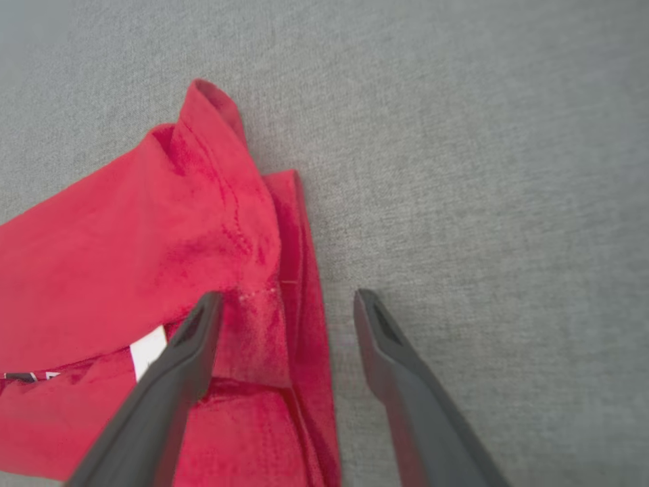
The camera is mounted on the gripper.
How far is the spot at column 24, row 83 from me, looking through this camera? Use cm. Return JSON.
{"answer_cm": 23.6}

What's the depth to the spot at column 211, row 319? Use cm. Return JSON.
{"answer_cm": 8.9}

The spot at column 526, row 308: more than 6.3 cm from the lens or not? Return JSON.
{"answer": true}

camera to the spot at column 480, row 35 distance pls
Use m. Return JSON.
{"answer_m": 0.114}

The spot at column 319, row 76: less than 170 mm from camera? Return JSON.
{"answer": true}

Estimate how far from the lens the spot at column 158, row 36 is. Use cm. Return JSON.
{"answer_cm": 17.7}

